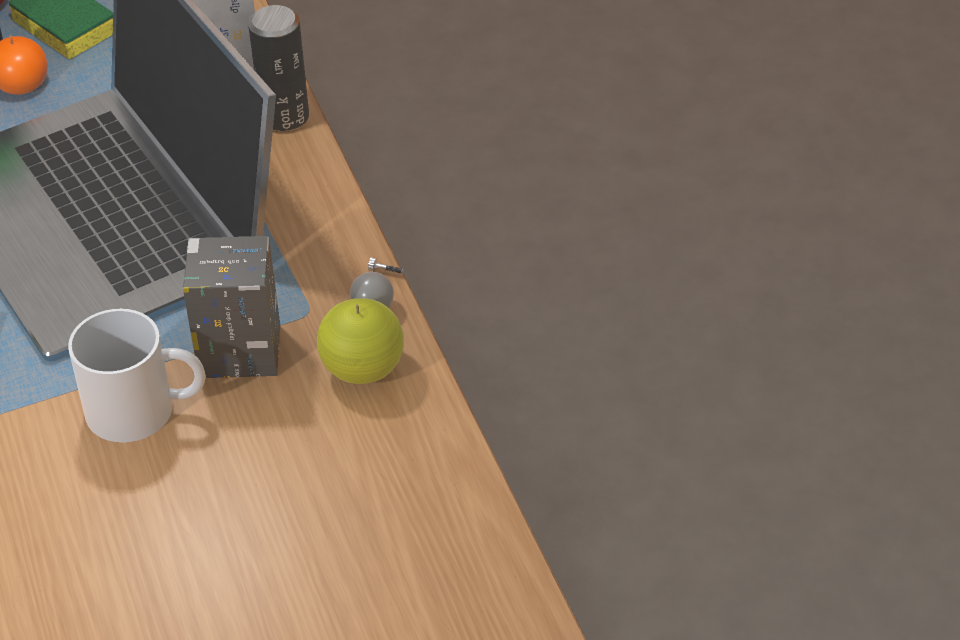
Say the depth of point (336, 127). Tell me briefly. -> The depth is 11.4ft.
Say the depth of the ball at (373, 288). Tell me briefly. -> The depth is 6.2ft.
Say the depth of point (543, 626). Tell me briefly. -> The depth is 5.5ft.
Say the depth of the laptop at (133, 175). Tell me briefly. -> The depth is 6.8ft.
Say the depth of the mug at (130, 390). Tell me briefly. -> The depth is 5.8ft.
